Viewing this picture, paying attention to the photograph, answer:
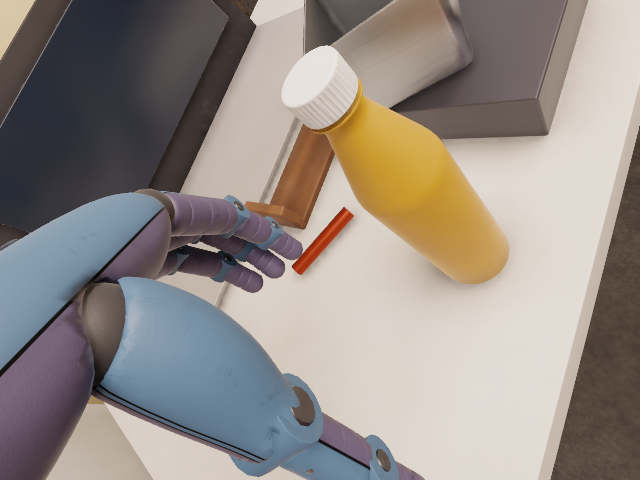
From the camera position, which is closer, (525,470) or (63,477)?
(525,470)

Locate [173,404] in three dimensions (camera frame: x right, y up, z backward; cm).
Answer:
(-3.2, -3.6, -8.0)

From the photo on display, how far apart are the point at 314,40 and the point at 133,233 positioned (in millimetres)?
309

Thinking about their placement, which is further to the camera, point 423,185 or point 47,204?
point 47,204

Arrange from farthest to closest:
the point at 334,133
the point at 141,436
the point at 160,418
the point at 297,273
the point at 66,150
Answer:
the point at 66,150
the point at 141,436
the point at 297,273
the point at 334,133
the point at 160,418

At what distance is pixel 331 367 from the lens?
35.1cm

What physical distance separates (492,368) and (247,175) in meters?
0.413

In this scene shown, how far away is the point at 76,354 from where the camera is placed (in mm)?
68

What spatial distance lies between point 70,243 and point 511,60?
12.95 inches

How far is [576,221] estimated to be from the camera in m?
0.267

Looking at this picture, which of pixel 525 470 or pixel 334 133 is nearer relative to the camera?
pixel 334 133

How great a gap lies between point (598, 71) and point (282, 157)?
0.365 metres

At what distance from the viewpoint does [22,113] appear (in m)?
0.490

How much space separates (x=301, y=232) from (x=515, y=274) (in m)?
0.242

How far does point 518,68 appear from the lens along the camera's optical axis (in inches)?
11.21

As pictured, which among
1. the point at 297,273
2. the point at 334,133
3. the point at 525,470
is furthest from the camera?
the point at 297,273

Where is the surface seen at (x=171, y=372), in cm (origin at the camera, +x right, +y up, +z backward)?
(-3.2, -2.9, -7.9)

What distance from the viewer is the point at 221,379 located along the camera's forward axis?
85mm

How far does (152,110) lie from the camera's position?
0.605m

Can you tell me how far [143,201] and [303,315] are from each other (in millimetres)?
300

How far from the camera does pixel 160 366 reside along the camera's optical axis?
7.8cm

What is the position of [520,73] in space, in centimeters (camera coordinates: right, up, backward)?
(15.5, 12.9, -28.2)

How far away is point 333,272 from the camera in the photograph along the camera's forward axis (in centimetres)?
39.2
